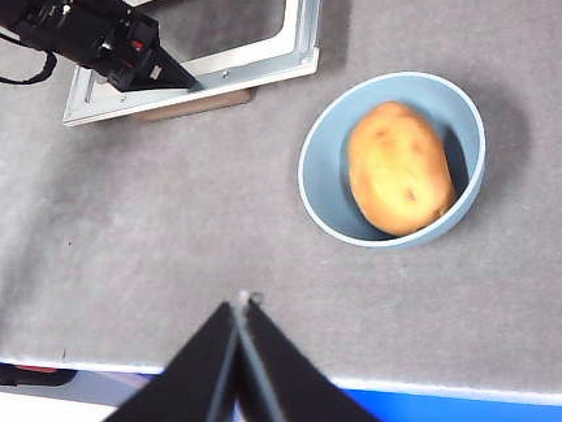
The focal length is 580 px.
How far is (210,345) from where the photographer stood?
10.5cm

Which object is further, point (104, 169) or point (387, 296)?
point (104, 169)

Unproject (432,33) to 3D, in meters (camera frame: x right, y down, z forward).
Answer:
(0.116, -0.137, 0.461)

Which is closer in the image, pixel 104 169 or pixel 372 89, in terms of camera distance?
pixel 372 89

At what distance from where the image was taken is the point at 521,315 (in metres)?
0.36

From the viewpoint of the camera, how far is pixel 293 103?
50.3 centimetres

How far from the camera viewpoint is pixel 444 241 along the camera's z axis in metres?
0.40

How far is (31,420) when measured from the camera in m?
0.54

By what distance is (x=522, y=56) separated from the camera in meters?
0.42

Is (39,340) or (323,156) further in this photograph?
(39,340)

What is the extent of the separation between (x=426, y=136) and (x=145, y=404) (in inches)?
12.64

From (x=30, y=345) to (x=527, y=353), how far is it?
435mm

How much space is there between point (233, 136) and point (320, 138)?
128 mm

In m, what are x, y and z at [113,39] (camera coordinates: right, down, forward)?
(-0.127, -0.131, 0.438)

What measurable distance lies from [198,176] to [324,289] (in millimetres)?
168

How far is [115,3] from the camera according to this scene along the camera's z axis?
1.405ft

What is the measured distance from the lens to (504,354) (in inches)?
14.22

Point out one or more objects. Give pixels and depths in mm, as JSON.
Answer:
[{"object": "potato", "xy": [401, 169], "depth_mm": 368}, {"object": "blue bowl", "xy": [334, 206], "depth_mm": 411}]
